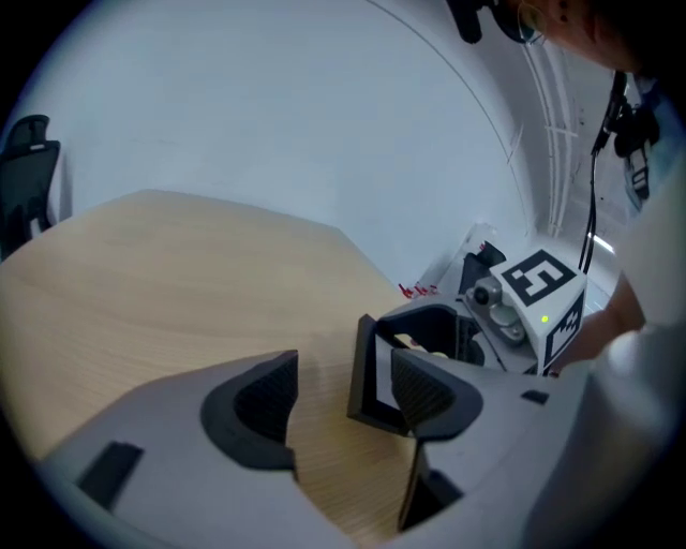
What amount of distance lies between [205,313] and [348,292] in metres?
0.258

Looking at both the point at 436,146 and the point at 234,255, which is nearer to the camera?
the point at 234,255

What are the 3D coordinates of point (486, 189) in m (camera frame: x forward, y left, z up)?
(1.047, -1.243, 0.745)

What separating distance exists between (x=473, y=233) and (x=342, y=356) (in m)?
1.668

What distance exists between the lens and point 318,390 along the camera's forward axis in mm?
151

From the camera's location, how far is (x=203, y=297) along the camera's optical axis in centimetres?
18.3

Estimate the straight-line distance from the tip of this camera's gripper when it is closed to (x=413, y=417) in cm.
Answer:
5.8

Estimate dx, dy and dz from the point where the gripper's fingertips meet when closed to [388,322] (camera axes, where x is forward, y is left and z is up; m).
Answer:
(0.084, -0.047, -0.008)

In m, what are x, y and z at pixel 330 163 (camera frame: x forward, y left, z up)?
(0.609, 0.060, 0.472)

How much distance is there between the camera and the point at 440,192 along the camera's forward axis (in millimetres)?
898

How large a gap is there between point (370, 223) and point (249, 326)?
2.603 feet

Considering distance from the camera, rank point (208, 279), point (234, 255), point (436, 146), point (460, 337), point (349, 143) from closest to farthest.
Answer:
point (460, 337), point (208, 279), point (234, 255), point (349, 143), point (436, 146)

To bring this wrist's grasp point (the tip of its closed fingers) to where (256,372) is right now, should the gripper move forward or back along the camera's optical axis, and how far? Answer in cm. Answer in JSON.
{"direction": "back", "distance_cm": 5.3}

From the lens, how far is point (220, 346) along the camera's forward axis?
0.144m

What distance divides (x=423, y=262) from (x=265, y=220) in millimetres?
1156

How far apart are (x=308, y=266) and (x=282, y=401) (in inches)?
12.51

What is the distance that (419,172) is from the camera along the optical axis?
771 mm

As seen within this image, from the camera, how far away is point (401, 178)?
759mm

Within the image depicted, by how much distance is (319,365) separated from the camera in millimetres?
179

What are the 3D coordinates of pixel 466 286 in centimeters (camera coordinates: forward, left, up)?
(106.4, -93.8, -10.2)

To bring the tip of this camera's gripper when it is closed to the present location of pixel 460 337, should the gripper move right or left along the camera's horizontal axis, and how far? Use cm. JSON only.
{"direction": "right", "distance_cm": 12.4}

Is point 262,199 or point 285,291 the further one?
point 262,199

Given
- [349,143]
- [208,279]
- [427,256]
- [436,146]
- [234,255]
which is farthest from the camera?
[427,256]

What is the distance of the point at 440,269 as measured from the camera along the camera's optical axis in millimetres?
1366

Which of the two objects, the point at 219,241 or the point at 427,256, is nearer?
the point at 219,241

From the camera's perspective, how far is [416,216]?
3.075ft

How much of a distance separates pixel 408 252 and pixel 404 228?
0.201m
